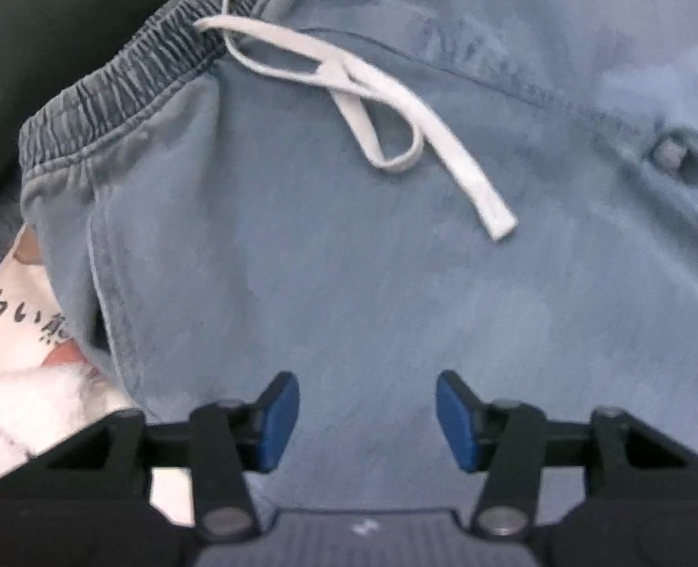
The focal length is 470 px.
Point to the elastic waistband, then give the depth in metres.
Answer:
(168, 42), 0.225 metres

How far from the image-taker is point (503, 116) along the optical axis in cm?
22.6

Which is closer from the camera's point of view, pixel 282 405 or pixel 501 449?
pixel 501 449

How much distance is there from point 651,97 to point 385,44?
0.521 feet

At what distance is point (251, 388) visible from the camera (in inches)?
8.33

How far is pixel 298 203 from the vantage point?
0.230 meters

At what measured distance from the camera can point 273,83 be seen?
0.242 metres

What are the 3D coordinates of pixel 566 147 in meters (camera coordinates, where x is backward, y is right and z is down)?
(-0.218, 0.113, -0.070)

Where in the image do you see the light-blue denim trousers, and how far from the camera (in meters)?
(434, 270), 0.216 meters

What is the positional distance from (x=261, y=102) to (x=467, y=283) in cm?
14.6

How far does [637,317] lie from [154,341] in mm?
232

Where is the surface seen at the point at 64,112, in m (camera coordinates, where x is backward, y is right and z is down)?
(-0.209, -0.157, -0.090)

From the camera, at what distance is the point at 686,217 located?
0.196 metres

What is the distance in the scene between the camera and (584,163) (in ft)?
0.704

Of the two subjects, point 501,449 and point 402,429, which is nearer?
point 501,449

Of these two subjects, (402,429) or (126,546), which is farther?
(402,429)

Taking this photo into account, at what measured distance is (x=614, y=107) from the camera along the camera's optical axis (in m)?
0.215

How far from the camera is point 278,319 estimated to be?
219 mm

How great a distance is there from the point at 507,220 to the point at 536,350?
0.063 meters
